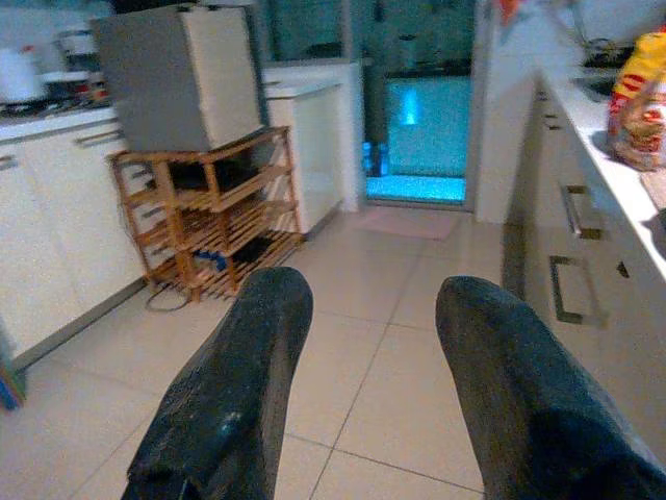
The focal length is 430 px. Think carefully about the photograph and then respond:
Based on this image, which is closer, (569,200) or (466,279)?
(466,279)

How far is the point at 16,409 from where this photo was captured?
1240 mm

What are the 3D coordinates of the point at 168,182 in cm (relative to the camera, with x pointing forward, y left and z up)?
(147.1, 58.9, 22.7)

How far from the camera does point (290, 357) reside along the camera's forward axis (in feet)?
0.276

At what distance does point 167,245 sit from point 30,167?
0.537 meters

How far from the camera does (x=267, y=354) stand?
0.220ft

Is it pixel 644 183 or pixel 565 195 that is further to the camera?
pixel 565 195

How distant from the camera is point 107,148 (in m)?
1.502

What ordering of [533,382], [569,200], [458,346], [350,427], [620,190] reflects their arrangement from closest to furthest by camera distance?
[533,382] < [458,346] < [620,190] < [569,200] < [350,427]

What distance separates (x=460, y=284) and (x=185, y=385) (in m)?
0.064

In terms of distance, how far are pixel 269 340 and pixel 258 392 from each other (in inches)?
0.40

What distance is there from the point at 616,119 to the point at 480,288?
1.804 feet

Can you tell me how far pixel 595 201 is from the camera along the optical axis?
1.646ft

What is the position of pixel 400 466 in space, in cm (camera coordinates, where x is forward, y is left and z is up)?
(100.4, -15.1, -52.1)

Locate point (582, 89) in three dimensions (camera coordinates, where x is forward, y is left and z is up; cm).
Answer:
(102.9, -60.0, 38.8)

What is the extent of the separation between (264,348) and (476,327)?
0.043 meters

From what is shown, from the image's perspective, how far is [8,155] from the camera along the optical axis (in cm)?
122.7

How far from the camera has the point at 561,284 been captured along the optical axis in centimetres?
69.2

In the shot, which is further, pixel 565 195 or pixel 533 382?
pixel 565 195

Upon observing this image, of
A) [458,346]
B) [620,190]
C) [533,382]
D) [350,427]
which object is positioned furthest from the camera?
[350,427]

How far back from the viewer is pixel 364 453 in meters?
1.042

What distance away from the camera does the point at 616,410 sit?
0.062 metres

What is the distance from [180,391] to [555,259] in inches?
30.89
